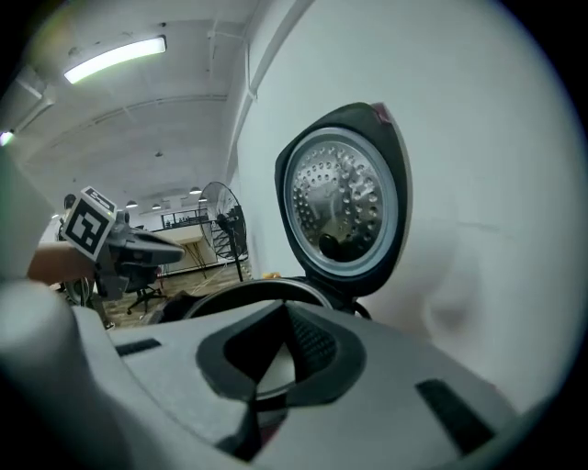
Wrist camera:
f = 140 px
1. Point to the lid.
<344, 206>
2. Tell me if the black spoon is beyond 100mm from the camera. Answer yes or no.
There isn't a black spoon in this view.
3. Can you see whether pixel <410, 207> or pixel <333, 228> is farther from the camera? Answer in a sentence.
The farther one is pixel <333, 228>.
